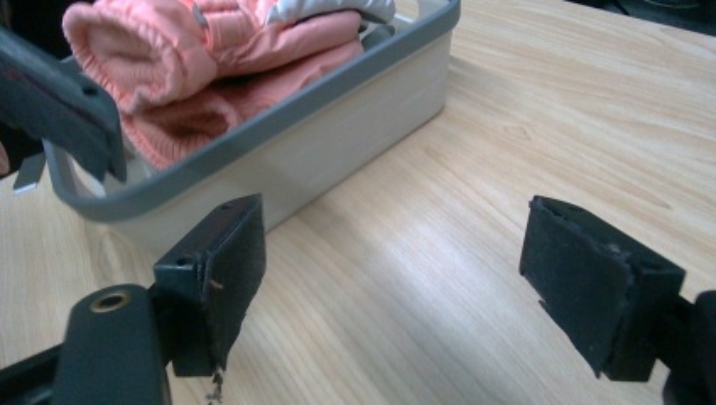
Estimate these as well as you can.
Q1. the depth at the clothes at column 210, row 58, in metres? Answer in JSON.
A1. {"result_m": 0.190}

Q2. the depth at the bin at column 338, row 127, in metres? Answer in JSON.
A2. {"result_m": 0.229}

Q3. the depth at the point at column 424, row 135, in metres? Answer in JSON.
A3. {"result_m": 0.286}

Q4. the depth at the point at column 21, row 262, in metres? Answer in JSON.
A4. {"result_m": 0.276}

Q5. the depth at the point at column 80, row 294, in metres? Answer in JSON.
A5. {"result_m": 0.247}

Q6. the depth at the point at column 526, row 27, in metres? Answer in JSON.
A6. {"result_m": 0.357}

